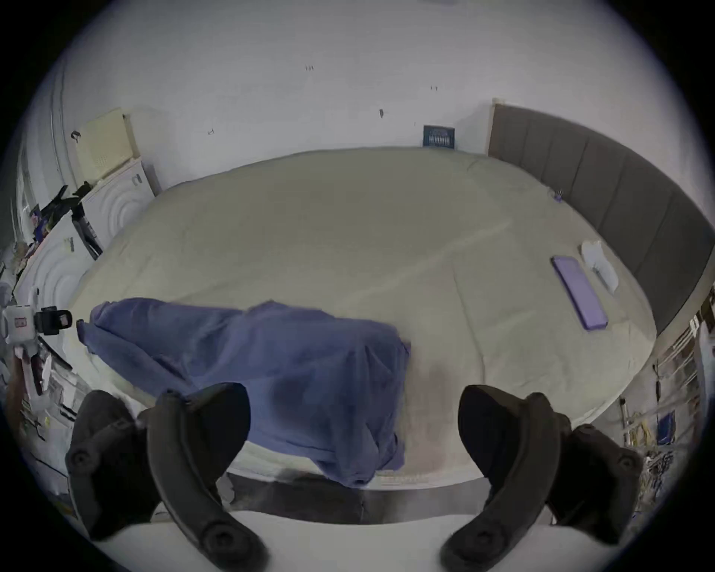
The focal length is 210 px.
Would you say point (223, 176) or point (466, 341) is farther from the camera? point (223, 176)
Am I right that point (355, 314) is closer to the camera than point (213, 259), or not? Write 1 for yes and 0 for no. 1
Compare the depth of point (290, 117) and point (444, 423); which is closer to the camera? point (444, 423)
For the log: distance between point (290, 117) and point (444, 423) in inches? 50
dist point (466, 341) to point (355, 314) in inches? 5
